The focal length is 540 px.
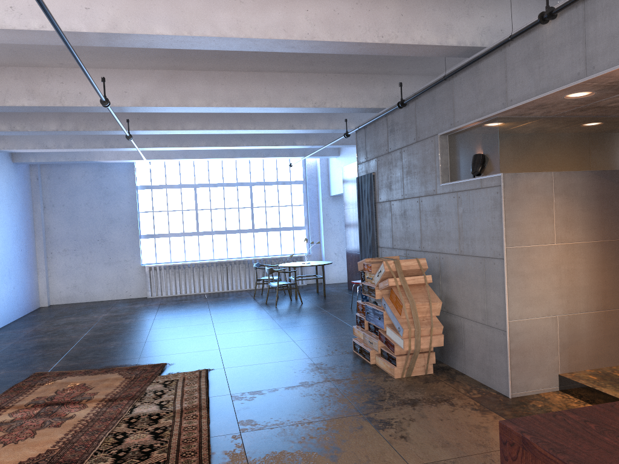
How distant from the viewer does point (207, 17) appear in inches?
187

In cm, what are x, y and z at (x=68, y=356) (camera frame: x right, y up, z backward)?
(-386, -165, -782)

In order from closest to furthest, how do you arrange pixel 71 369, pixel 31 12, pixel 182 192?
pixel 31 12 → pixel 71 369 → pixel 182 192

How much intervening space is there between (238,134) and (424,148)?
19.1 ft

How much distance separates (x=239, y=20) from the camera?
15.8ft

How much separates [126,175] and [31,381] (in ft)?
28.3

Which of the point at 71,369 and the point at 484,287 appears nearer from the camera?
the point at 484,287

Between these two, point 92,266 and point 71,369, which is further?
point 92,266

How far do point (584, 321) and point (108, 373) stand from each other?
5.51m

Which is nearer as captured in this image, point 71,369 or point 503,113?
point 503,113

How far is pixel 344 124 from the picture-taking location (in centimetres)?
992

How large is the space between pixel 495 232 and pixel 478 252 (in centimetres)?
39

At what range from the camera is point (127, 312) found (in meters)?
11.8

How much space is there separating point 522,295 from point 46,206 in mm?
12602

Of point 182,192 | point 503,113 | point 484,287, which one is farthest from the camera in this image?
point 182,192

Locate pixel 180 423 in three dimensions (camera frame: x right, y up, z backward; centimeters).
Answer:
(-137, -163, -485)

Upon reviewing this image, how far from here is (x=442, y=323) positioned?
21.1 feet

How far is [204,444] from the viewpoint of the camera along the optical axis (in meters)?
4.34

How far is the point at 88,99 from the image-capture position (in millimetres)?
7106

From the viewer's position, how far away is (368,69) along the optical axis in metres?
7.85

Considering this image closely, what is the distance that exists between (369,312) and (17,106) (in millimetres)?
5244

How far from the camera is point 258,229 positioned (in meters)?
15.2

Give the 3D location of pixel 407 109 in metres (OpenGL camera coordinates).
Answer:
(0.99, 1.77, -7.03)
